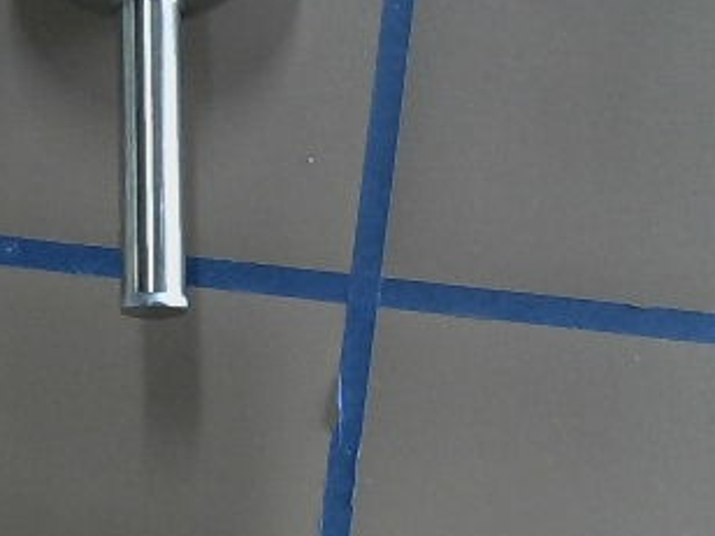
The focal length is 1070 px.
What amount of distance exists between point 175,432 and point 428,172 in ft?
0.39

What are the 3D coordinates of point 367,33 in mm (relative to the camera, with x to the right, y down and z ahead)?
(3, -77, 363)

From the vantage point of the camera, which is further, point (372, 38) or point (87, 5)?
point (372, 38)

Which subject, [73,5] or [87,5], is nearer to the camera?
[87,5]

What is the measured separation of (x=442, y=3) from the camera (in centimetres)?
36.4

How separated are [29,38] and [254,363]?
5.22 inches

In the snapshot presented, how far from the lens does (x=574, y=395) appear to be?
1.138ft

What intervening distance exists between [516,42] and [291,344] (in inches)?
4.87

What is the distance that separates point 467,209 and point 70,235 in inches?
5.16

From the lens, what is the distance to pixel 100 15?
365 millimetres

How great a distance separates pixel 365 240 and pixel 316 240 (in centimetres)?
1.6

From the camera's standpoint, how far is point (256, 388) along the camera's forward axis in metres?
0.35

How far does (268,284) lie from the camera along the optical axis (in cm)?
35.2

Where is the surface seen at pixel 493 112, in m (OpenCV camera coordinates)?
(0.044, -0.051, 0.359)

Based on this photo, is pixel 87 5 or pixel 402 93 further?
pixel 402 93

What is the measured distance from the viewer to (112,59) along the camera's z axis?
363 millimetres

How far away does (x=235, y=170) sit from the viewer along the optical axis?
357mm

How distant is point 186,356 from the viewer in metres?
0.35

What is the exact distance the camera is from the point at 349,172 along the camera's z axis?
35.7 centimetres

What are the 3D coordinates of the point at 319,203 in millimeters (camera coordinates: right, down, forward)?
(-13, -21, 356)

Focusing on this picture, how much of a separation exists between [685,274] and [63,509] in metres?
0.22
